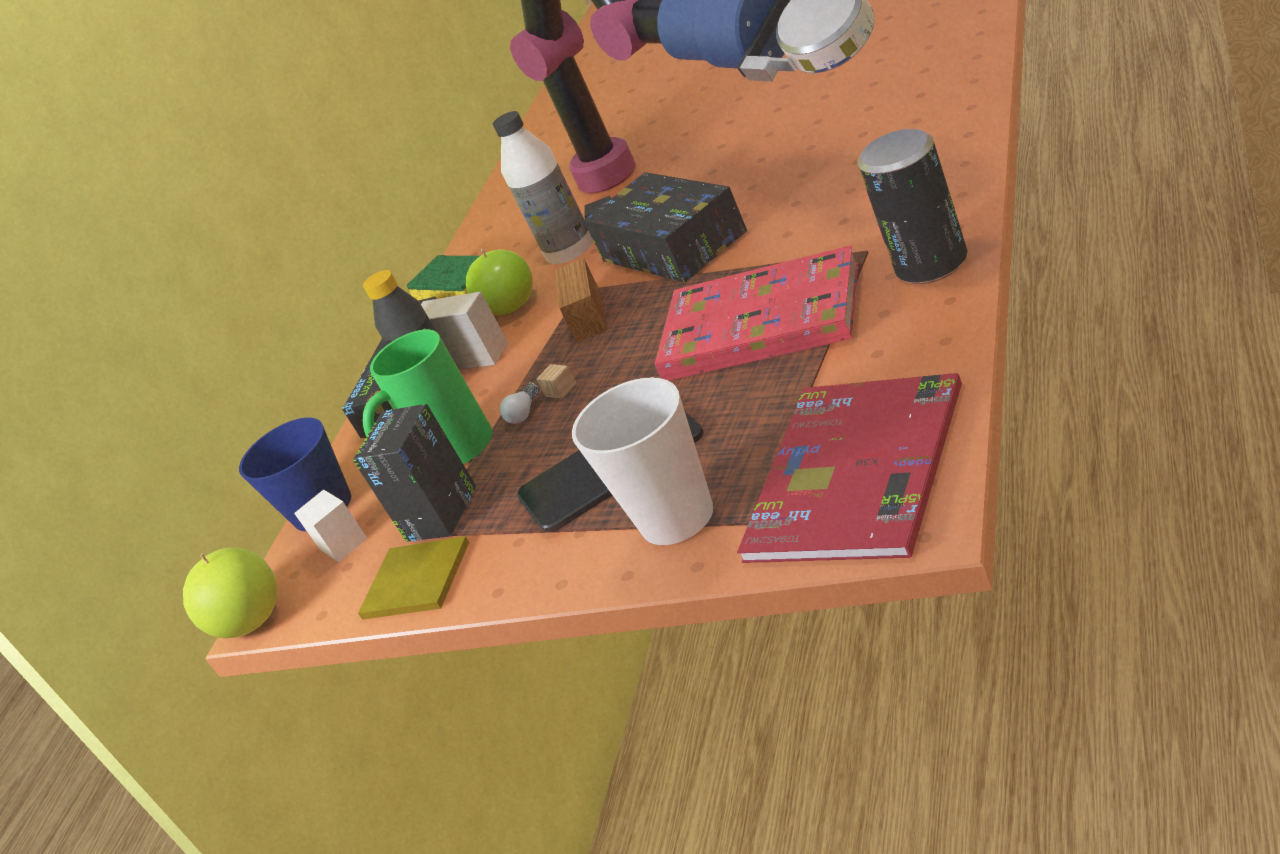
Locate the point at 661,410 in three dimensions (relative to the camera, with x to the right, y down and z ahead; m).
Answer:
(0.017, -0.013, 1.115)

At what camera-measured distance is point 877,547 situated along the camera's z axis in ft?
3.304

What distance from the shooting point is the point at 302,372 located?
5.663 ft

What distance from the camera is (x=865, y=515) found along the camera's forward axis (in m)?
1.038

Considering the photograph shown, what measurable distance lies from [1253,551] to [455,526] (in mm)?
1388

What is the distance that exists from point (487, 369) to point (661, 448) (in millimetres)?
439

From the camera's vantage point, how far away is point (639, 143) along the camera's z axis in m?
1.745

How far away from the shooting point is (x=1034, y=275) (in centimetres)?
289.3

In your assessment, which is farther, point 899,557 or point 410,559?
point 410,559

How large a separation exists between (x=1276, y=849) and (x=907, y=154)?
1.081 meters

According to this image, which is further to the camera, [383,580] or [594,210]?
[594,210]

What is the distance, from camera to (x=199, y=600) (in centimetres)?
120.6

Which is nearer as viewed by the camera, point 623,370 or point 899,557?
point 899,557

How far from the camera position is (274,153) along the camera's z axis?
5.725 feet

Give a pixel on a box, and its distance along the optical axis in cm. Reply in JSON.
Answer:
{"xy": [415, 473], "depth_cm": 120.3}

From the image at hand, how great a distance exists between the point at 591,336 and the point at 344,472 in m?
0.275

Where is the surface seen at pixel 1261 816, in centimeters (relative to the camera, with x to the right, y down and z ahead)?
(77.6, 48.6, 179.6)

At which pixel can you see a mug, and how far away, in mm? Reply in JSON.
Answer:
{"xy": [429, 389], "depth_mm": 1278}

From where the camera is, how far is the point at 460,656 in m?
1.940
